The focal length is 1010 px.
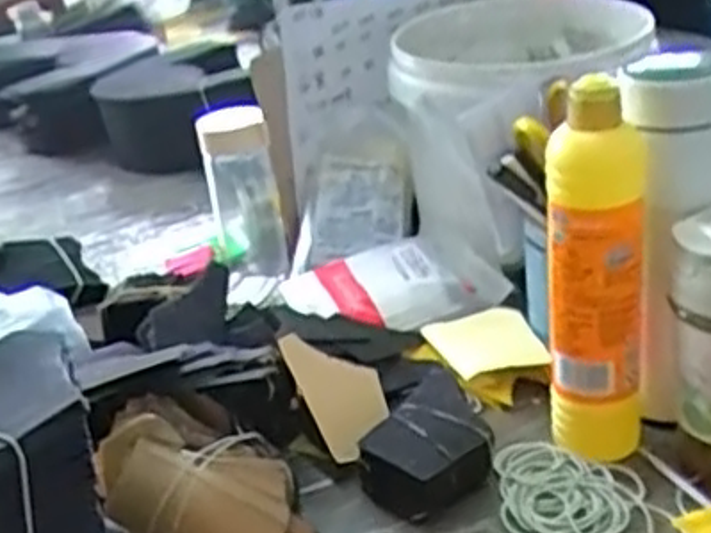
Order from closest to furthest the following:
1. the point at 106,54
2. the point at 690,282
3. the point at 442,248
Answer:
the point at 690,282 → the point at 442,248 → the point at 106,54

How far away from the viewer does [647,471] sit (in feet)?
2.002

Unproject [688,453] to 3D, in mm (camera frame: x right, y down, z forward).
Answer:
(203, 114, 616)

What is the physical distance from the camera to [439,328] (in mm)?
773

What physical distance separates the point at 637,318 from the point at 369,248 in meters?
0.302

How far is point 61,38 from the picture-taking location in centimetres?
140.2

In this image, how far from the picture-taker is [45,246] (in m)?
0.842

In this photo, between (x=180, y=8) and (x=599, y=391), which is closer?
(x=599, y=391)

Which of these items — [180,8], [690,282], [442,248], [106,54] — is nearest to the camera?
[690,282]

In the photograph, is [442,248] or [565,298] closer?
[565,298]

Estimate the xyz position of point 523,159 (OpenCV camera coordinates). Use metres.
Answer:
(0.115, -0.073, 0.694)

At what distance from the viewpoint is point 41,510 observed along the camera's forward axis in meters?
0.396

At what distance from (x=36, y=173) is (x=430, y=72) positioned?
647 mm

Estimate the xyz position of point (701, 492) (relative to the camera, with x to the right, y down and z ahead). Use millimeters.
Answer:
(201, 132, 588)

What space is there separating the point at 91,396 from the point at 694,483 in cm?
35.6

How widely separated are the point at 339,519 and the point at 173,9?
3.959ft

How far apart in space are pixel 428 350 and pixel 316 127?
9.39 inches

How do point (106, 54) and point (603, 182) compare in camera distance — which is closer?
point (603, 182)

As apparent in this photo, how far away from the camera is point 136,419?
1.804 feet

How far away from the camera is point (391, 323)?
2.537 feet

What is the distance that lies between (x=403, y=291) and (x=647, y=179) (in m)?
0.261

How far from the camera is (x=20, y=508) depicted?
0.388 meters

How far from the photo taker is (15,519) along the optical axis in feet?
1.275
